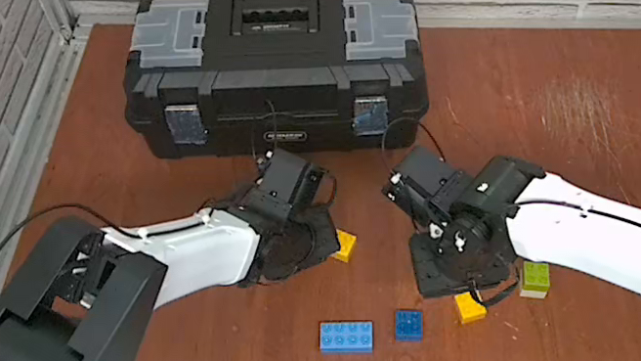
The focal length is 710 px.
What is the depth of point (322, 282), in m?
0.935
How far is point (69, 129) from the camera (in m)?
1.098
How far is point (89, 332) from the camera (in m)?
0.473
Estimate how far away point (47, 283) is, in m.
0.489
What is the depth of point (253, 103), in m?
0.940
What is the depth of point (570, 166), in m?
1.056
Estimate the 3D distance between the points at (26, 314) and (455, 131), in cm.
71.8
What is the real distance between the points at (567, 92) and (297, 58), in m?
0.462
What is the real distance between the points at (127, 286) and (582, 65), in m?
0.890
